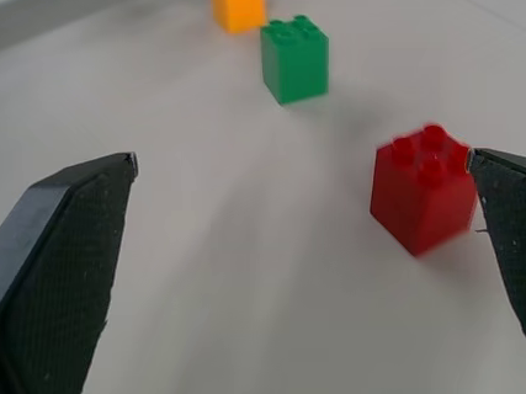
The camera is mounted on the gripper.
<question>If paper is unrolled rightward across the image from beyond both, which of the studded red cube at (425, 186) or the green cube at (293, 44) vanishes under it second?</question>
<answer>the studded red cube</answer>
<question>A helper must lay a rope straight from the camera to one object. Which requires the shortest rope, the green cube at (293, 44) or the studded red cube at (425, 186)?</question>
<answer>the studded red cube</answer>
<question>Counting pixel rows from the top of the image, which of the green cube at (293, 44) or the studded red cube at (425, 186) has the lower row index?</question>
<answer>the green cube</answer>
<question>When handing tools across in bottom-to-top image order, which of the studded red cube at (425, 186) or the green cube at (293, 44) passes over first?</question>
<answer>the studded red cube</answer>
<question>In a horizontally flipped copy of this photo, is the studded red cube at (425, 186) to the right or left of the green cube at (293, 44)?</question>
<answer>left</answer>
